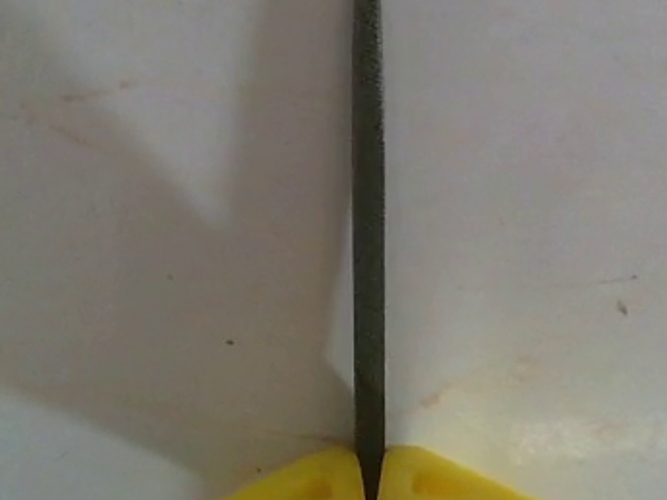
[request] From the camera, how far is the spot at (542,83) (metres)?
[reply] Roughly 0.078 metres from the viewpoint.
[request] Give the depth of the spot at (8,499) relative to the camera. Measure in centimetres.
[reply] That's 9.4 centimetres.
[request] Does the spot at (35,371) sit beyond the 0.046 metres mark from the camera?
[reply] Yes.
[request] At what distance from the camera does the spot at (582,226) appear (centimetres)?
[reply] 8.3 centimetres, roughly.
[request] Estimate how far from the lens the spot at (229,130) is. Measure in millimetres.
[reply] That's 79 millimetres.
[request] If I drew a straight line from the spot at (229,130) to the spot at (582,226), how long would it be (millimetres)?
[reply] They're about 40 millimetres apart.
